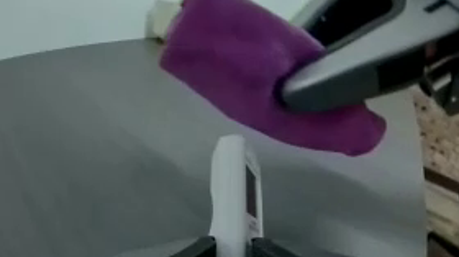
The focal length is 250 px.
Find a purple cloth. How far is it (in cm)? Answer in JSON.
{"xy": [228, 46], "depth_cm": 11.5}
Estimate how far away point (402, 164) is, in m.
0.316
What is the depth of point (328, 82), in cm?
11.5
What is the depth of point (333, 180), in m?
0.269
